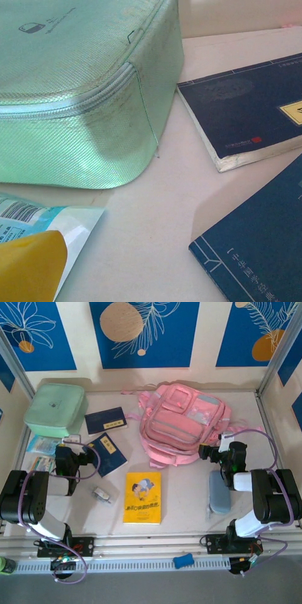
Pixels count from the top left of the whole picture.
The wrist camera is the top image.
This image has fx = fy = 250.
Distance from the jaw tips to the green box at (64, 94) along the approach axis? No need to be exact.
about 7 cm

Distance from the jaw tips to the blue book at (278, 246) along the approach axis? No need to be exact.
about 4 cm

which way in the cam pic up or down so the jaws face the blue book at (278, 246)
down

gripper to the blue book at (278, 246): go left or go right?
right

